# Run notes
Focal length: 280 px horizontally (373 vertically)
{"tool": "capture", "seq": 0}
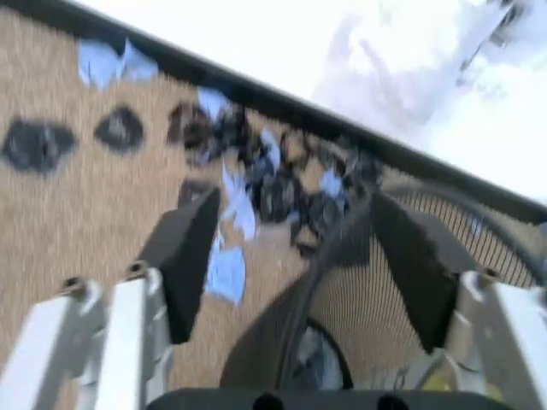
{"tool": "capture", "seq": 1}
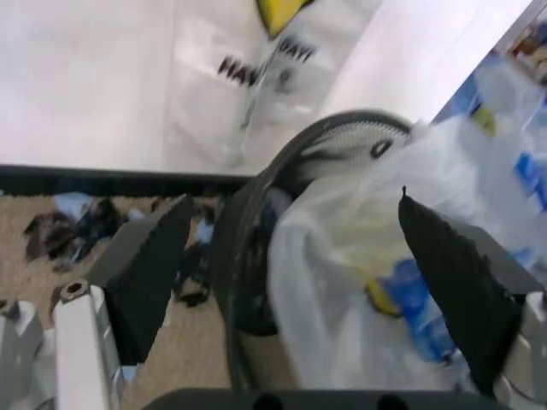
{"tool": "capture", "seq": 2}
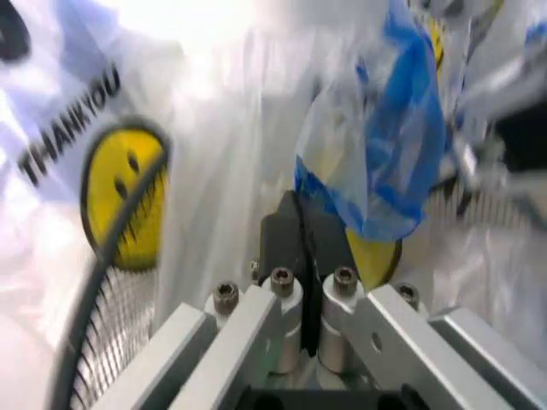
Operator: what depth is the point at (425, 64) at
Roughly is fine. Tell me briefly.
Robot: 142 mm or so.
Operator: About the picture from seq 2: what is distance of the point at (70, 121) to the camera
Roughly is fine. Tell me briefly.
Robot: The camera is 254 mm from the point at (70, 121).
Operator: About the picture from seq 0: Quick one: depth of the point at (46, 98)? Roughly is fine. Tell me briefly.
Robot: Looks like 376 mm.
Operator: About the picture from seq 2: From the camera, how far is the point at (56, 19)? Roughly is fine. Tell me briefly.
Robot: The point at (56, 19) sits about 276 mm away.
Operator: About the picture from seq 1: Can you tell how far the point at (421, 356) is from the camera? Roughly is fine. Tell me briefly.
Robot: It's roughly 234 mm from the lens.
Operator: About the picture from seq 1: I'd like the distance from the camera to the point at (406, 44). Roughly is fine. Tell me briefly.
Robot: Looks like 491 mm.
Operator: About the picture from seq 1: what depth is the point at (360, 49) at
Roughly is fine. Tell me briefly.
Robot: 468 mm or so.
